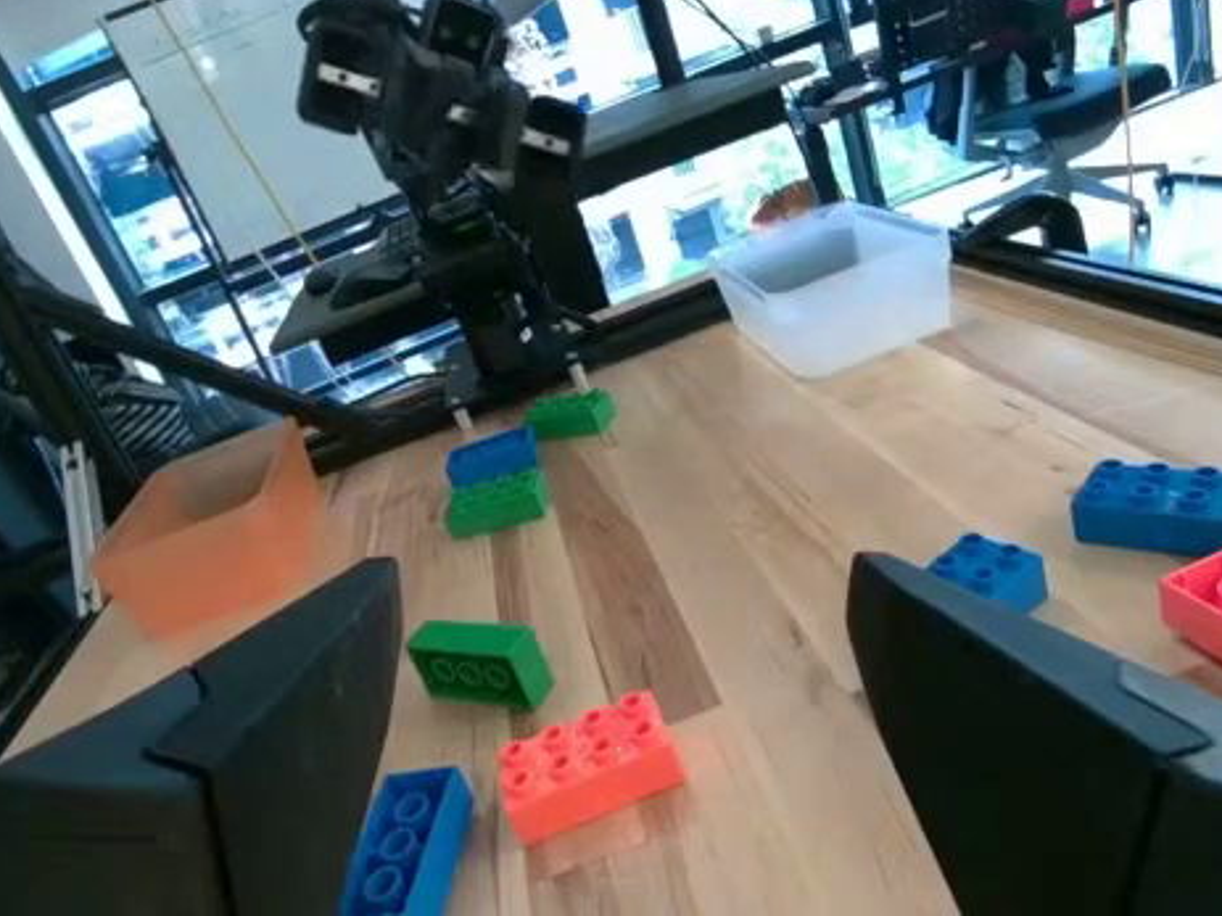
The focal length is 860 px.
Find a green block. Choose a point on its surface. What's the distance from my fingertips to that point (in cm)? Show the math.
Where the fingertips would meet: at (634, 590), depth ≈ 10.9 cm
Green block: at (479, 661), depth ≈ 38.2 cm
Ahead = object depth − fingertip depth = 38.2 − 10.9 = 27.3 cm
Right of the fingertips ≈ -4.3 cm
Down from the fingertips ≈ 7.8 cm
Total distance = √(ahead² + right² + down²) = √(27.3² + (-4.3)² + 7.8²) = 28.7 cm
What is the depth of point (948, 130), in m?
3.190
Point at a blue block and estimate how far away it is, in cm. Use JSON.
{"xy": [1159, 508], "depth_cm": 32.4}
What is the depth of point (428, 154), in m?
0.558
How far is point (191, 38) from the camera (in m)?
2.986
